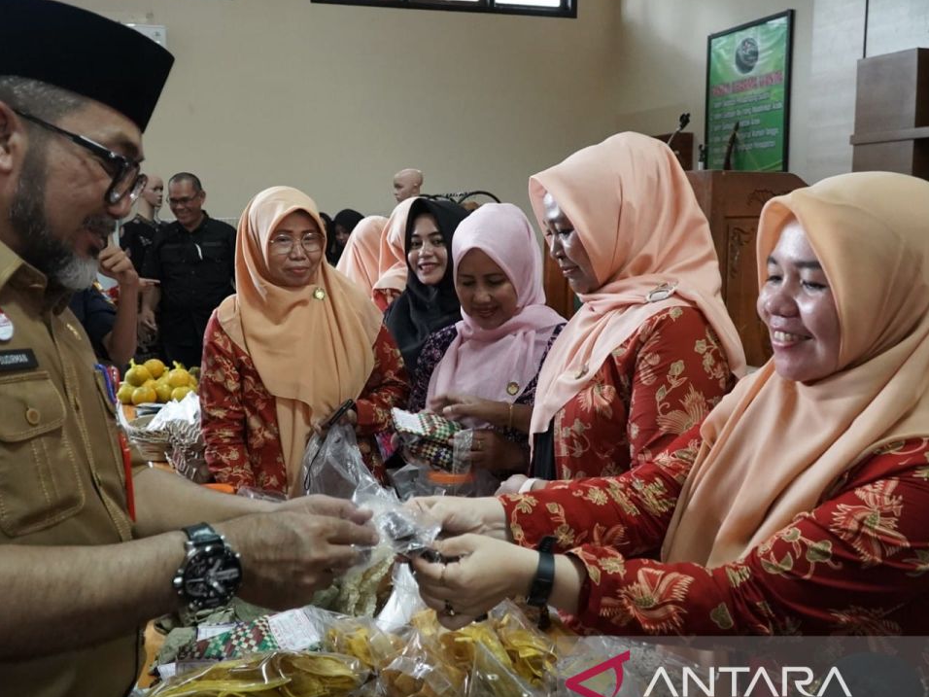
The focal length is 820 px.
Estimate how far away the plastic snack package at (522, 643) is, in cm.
132.7
